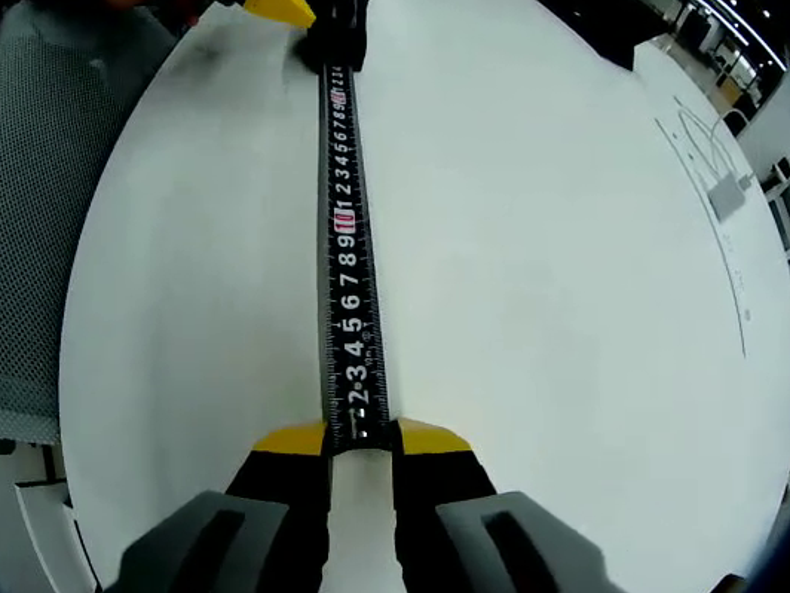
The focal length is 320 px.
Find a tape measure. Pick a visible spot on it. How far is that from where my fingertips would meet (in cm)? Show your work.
Where the fingertips would meet: at (361, 418), depth ≈ 12.5 cm
Tape measure: at (355, 369), depth ≈ 12.1 cm
Forward = object depth - fingertip depth = 12.1 - 12.5 = -0.4 cm
Right of the fingertips ≈ -0.3 cm
Down from the fingertips ≈ -2.4 cm
Distance = √(forward² + right² + down²) = √((-0.4)² + (-0.3)² + (-2.4)²) = 2.5 cm
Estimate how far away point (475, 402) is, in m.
0.128
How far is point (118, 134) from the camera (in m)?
0.208
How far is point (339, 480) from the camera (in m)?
0.117
